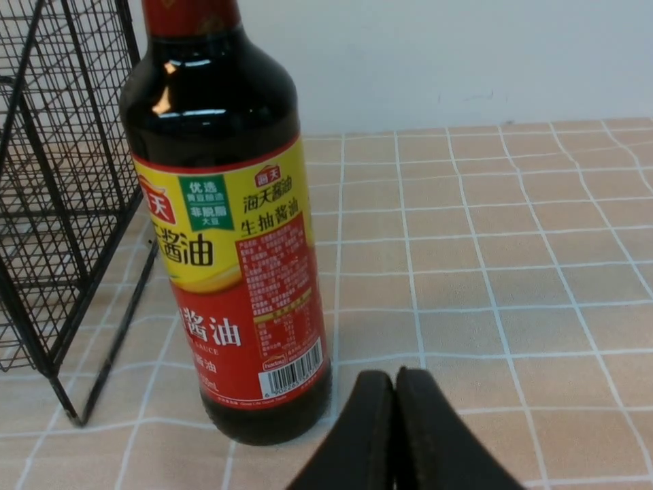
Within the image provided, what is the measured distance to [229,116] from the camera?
0.197 metres

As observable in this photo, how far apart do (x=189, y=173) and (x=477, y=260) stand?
0.265 m

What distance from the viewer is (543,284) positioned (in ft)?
1.286

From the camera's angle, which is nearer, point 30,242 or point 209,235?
point 209,235

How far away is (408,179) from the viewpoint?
51.9cm

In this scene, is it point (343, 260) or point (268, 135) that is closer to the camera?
point (268, 135)

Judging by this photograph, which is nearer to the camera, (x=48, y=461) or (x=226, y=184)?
(x=226, y=184)

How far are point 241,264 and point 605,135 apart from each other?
1.458 ft

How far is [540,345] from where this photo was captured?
348 millimetres

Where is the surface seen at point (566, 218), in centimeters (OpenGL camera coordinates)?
(17.9, 2.0, -45.0)

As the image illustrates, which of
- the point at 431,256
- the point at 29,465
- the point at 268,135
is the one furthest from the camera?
the point at 431,256

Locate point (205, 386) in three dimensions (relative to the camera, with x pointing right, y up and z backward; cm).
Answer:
(-5.3, -6.3, -27.7)

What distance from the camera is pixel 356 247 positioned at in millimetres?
444

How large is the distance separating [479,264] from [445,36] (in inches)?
9.32

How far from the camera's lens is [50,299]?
41.1 cm

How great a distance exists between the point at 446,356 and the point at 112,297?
8.71 inches

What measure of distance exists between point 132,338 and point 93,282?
4.3 cm

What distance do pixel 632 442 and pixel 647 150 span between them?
319mm

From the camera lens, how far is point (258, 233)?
221 millimetres

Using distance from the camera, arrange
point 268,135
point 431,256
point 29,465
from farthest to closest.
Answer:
point 431,256 → point 29,465 → point 268,135

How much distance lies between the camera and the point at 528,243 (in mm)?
429

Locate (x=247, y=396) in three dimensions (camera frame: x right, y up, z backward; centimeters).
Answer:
(-3.4, -6.5, -26.8)

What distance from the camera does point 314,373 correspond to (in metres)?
0.284
